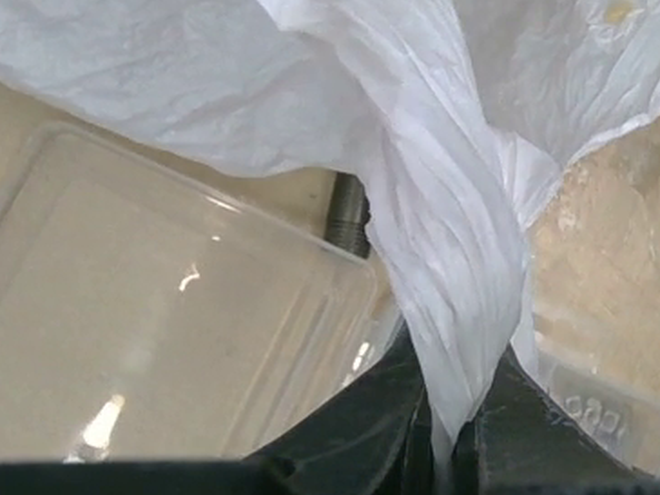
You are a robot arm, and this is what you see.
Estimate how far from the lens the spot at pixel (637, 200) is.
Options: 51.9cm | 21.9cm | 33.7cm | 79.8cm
33.7cm
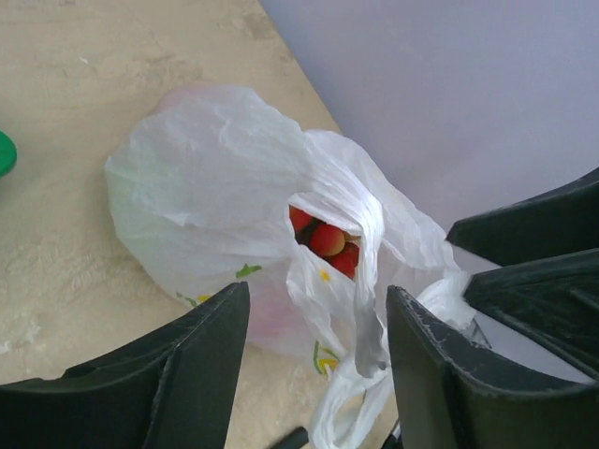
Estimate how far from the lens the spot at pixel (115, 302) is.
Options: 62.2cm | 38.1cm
38.1cm
